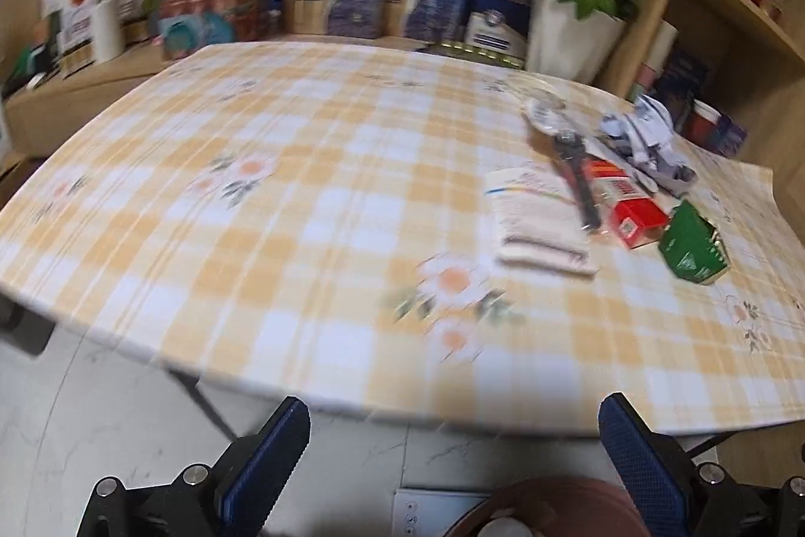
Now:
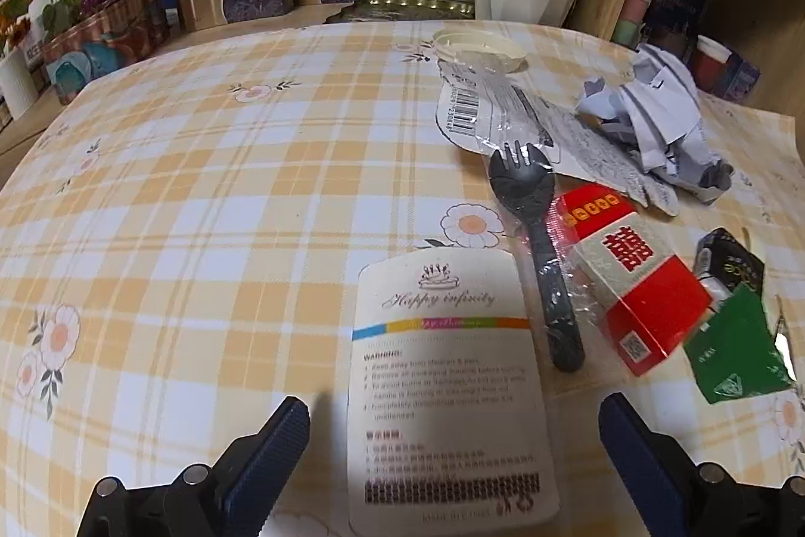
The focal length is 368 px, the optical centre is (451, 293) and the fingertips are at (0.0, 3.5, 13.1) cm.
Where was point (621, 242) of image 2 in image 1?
[621, 184]
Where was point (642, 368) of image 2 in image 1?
[633, 242]
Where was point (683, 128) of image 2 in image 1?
[660, 140]
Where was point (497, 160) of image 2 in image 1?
[557, 136]
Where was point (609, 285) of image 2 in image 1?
[614, 197]
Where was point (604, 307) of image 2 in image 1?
[611, 207]
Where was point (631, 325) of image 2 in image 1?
[626, 215]
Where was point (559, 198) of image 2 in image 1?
[587, 159]
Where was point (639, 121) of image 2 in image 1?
[633, 134]
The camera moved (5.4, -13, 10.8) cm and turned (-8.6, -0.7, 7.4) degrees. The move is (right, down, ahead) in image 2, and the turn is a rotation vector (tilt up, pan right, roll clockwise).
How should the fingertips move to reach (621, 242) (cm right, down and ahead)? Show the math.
Match in image 1: (621, 184)
Lens distortion: too large to triangulate
Depth by eye ~ 15.4 cm
Right of the camera ~ 7.8 cm
Down from the camera ~ -2.3 cm
From the fingertips = (right, down, depth) - fingertips = (7.8, -2.3, 15.4) - (0.0, 3.5, 13.1) = (7.8, -5.8, 2.3) cm
Would closing now pinch that exact spot? no
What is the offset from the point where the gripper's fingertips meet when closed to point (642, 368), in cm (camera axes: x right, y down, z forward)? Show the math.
Match in image 1: (633, 242)
Lens distortion: too large to triangulate
Depth by eye ~ 14.1 cm
Right of the camera ~ 8.3 cm
Down from the camera ~ 3.3 cm
From the fingertips = (right, down, depth) - fingertips = (8.3, 3.3, 14.1) - (0.0, 3.5, 13.1) = (8.3, -0.2, 1.0) cm
Would closing now pinch that exact spot? no
